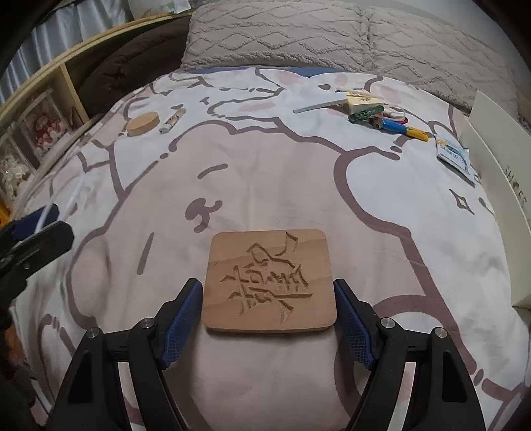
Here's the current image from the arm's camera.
| the carved block seen at (269, 282) measured width | 6.8 cm |
